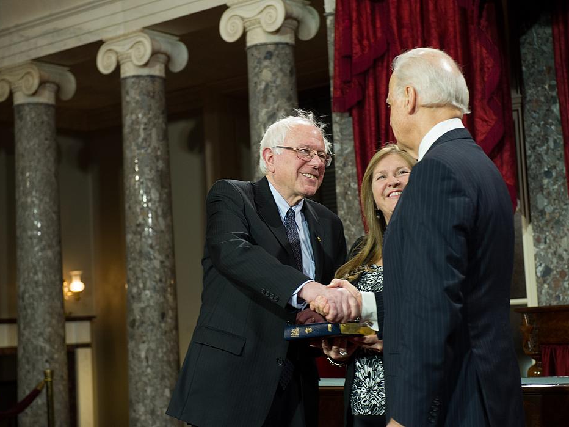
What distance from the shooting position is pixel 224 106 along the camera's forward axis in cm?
1292

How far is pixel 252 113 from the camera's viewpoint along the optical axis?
315 inches

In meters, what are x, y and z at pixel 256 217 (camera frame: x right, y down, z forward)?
(-0.10, 0.02, 3.24)

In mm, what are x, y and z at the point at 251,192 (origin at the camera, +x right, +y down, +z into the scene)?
(-125, -79, 3351)

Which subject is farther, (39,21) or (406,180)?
(39,21)

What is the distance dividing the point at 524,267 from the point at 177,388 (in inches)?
235

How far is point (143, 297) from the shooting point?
8703 mm

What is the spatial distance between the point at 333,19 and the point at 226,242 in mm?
4952

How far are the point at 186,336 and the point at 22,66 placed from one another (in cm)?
490

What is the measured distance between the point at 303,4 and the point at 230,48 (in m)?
3.15

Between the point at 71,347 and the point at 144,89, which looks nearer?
the point at 144,89

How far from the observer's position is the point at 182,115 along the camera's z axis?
13439mm

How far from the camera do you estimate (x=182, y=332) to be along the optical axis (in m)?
13.1

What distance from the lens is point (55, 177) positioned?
10059mm

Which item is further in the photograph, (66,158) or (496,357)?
(66,158)

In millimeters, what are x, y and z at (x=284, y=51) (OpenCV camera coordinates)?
(-3, -1475, 7954)

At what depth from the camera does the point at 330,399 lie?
3676mm

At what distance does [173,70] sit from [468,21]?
11.4ft

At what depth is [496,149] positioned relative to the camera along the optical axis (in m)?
6.81

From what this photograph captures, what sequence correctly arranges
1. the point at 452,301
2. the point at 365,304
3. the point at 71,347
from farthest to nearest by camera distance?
1. the point at 71,347
2. the point at 365,304
3. the point at 452,301

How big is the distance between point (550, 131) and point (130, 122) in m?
4.12

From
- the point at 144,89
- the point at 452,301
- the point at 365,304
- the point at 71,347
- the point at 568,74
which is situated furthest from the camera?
the point at 71,347

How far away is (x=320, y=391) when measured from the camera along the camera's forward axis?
3700 mm
